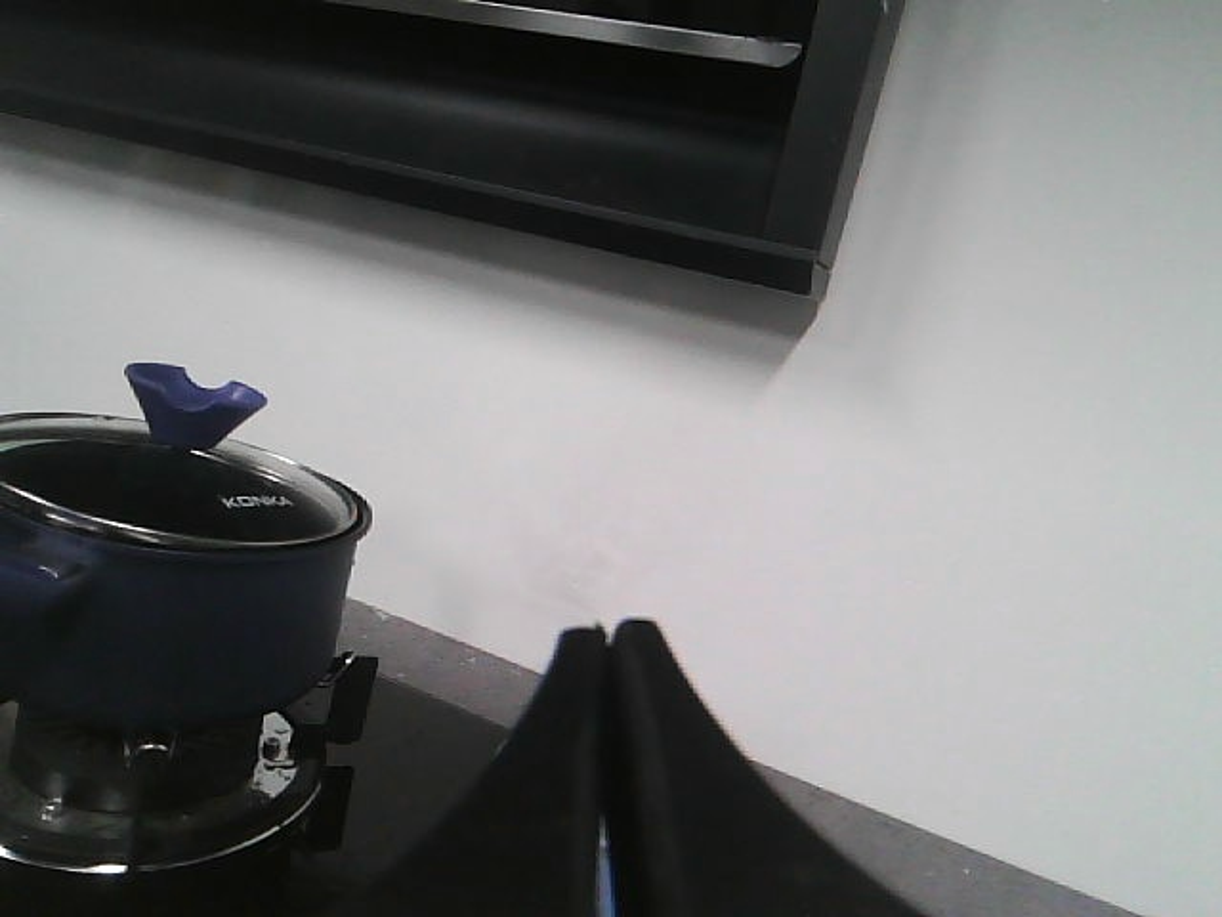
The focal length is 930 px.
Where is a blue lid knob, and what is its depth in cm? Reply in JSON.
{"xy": [188, 415], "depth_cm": 42.7}
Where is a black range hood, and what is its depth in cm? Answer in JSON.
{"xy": [676, 132], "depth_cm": 59.5}
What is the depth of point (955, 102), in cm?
55.7
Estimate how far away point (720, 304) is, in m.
0.621
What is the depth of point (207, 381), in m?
0.787
